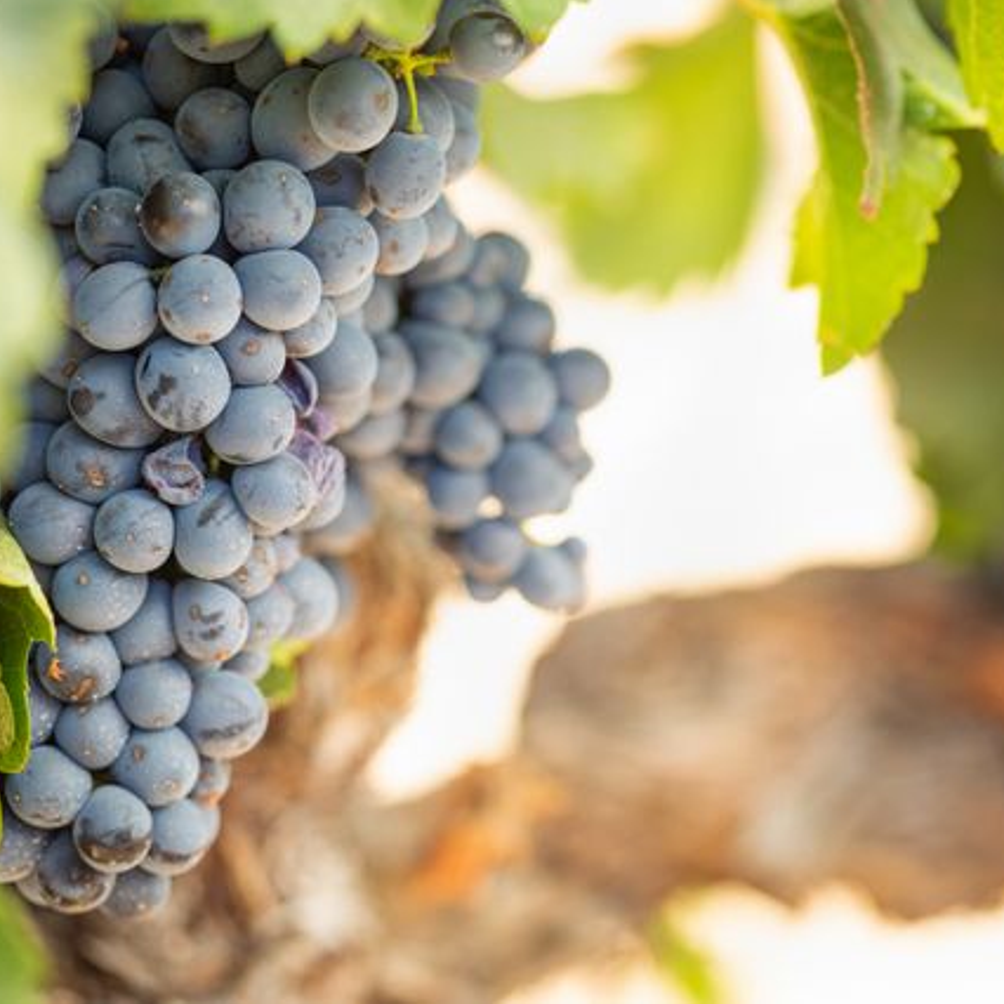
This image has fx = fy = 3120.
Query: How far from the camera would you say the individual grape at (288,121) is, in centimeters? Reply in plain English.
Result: Seen from the camera, the individual grape at (288,121) lies at a depth of 47.6 centimetres.
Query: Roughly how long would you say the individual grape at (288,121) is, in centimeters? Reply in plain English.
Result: The true length of the individual grape at (288,121), not its pixel size, is 1.5 centimetres.
